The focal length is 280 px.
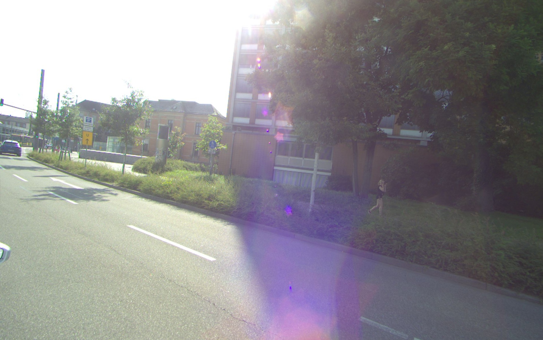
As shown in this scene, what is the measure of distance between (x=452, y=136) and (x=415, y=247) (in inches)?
238

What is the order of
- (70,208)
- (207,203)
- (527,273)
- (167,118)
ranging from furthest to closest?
1. (167,118)
2. (207,203)
3. (70,208)
4. (527,273)

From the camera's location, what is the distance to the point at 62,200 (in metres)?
8.57

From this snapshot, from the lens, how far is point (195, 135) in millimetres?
57421

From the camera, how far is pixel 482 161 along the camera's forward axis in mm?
15111

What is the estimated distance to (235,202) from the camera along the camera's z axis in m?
8.91

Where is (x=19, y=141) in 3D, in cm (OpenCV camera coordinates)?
(-6714, -927, 7383)

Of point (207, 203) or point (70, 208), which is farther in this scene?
point (207, 203)

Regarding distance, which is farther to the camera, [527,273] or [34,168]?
[34,168]

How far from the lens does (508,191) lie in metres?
17.5

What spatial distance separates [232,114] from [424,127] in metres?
34.9

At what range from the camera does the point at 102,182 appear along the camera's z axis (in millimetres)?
14450

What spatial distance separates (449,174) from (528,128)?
14086 millimetres

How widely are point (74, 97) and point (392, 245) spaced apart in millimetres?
26185

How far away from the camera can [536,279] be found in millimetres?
4975

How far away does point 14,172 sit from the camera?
14723 millimetres

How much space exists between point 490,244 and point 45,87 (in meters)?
39.4

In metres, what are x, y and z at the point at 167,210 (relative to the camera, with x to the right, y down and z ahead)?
(-3.40, 1.04, 9.02)

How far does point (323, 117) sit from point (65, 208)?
24.1ft

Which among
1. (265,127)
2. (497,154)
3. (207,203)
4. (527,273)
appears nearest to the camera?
(527,273)

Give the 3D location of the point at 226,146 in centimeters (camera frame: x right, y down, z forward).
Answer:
(-430, -276, 2567)

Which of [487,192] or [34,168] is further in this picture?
[34,168]

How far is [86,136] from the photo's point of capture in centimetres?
1888
